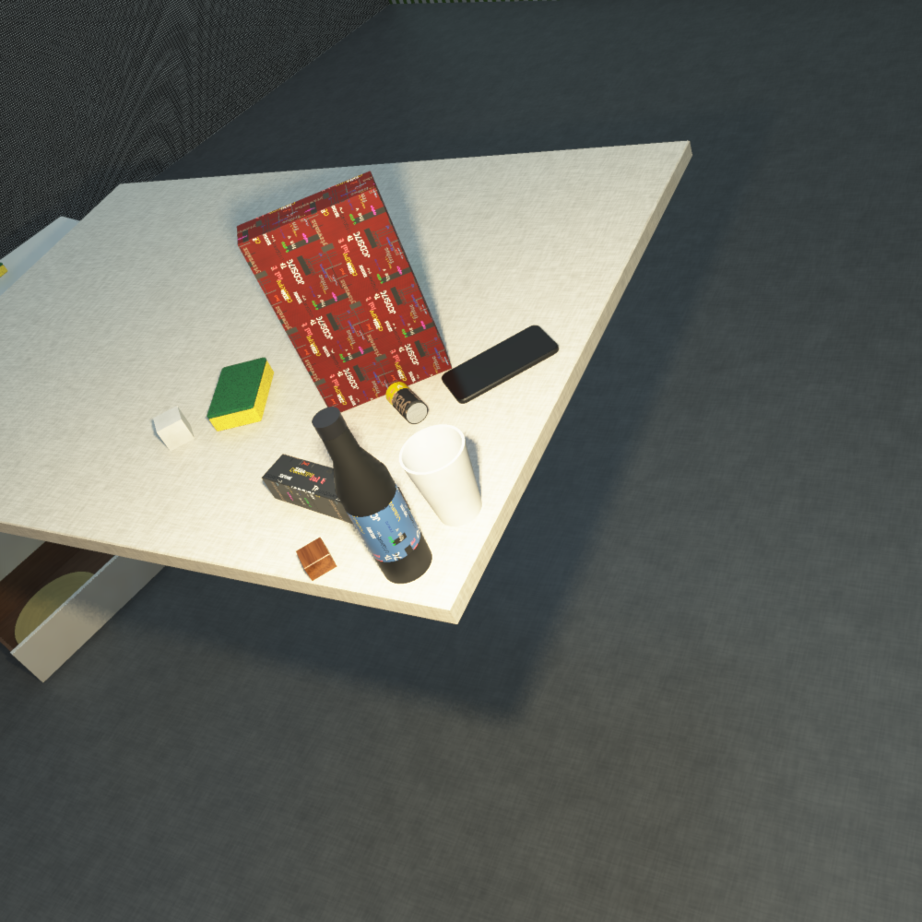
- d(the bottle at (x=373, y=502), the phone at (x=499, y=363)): 0.4 meters
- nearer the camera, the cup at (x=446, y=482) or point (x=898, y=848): The cup at (x=446, y=482)
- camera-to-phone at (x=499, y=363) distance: 1.3 meters
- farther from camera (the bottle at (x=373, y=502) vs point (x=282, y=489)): Point (x=282, y=489)
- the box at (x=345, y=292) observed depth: 1.2 meters
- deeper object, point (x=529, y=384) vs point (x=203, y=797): Point (x=203, y=797)
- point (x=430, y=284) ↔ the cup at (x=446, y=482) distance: 0.5 meters
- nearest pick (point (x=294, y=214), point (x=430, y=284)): Point (x=294, y=214)
